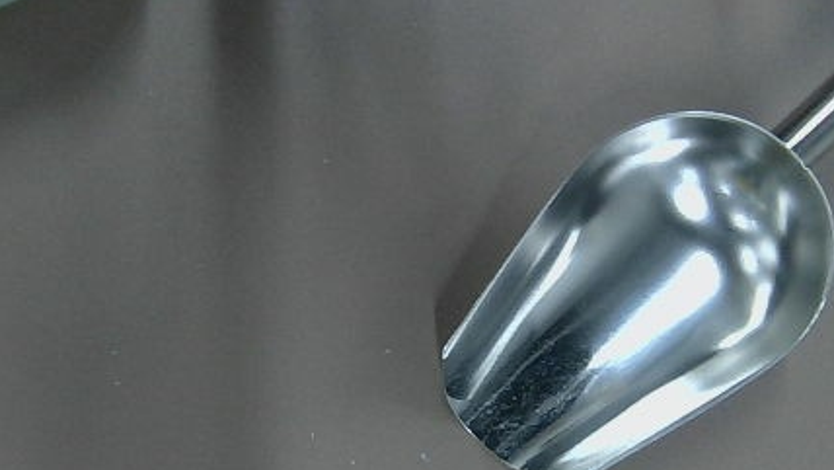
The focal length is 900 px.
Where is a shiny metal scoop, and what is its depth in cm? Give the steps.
Position in the image: (642, 297)
Edges: (679, 113), (814, 321)
Span in pixels = √((814 - 679)² + (321 - 113)²) = 248 px
Real span ≈ 8.6 cm
Depth = focal length · real span / span in pixels = 900 · 8.6 / 248 = 31.2 cm
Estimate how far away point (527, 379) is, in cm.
33.8
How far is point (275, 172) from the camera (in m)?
0.35
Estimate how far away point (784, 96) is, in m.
0.35
